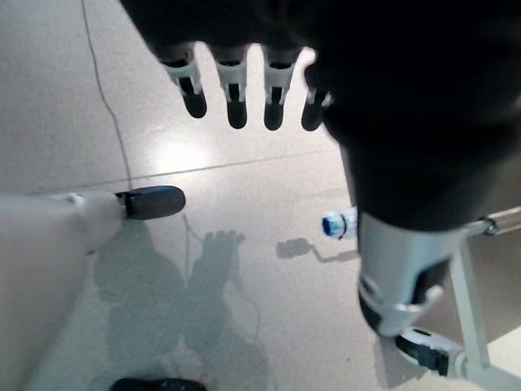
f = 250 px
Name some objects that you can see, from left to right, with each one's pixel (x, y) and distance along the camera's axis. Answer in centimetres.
black shoe: [156, 201], 53.4 cm
white metal frame: [474, 365], 53.0 cm

